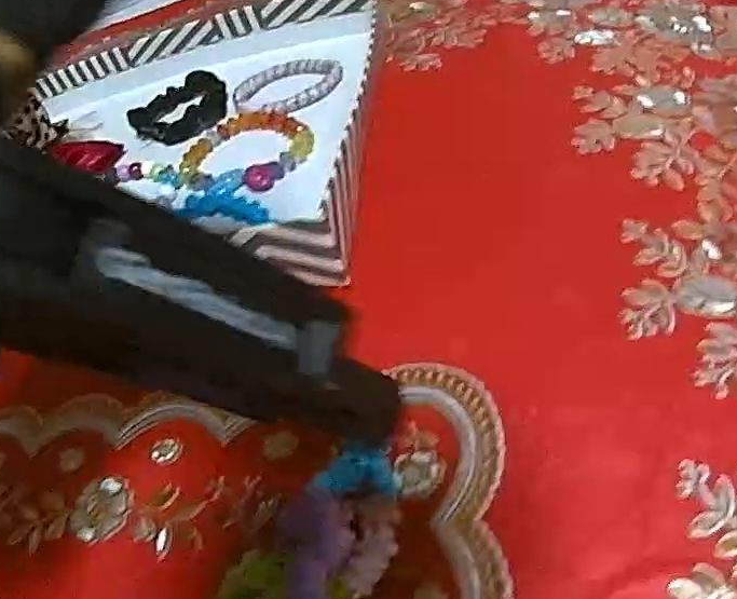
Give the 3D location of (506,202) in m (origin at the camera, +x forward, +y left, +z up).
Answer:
(0.268, -0.057, 0.041)

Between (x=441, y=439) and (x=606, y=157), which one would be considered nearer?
(x=441, y=439)

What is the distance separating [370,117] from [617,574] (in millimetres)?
236

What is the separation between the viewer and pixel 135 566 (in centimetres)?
19.6

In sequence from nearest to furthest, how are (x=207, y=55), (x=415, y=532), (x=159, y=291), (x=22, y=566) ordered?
(x=159, y=291) < (x=415, y=532) < (x=22, y=566) < (x=207, y=55)

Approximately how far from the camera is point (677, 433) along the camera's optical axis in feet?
0.605

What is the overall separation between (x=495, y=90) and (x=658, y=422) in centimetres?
20.1

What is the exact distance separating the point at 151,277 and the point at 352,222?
187 mm

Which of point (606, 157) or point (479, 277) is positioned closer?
point (479, 277)

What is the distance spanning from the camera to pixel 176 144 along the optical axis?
0.366 m

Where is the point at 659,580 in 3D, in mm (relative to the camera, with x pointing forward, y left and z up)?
(157, -82, -71)

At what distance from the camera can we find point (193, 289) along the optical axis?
0.091 m

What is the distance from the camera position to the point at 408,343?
0.758 ft

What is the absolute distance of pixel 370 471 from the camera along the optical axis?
0.636 ft

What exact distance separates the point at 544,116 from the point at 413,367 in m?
0.155

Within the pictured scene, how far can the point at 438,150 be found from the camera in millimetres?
302

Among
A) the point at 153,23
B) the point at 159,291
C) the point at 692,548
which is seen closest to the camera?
the point at 159,291

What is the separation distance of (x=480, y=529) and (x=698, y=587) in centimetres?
6.6

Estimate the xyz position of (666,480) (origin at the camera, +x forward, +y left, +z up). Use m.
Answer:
(0.175, -0.089, -0.048)

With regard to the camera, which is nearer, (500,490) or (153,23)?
(500,490)

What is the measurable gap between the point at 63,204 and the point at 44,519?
0.188 m

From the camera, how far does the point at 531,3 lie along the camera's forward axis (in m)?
0.390

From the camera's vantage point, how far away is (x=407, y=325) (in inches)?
9.32
